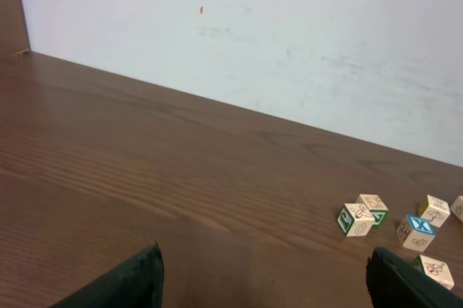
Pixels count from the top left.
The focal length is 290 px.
Do we move right or left to line up with the green-edged block at (380,215)?
[A] left [B] right
[B]
Is the green-edged block at (380,215) beyond where the jaws end up after a 10 cm advance along their pointing direction?
[A] Yes [B] No
[A]
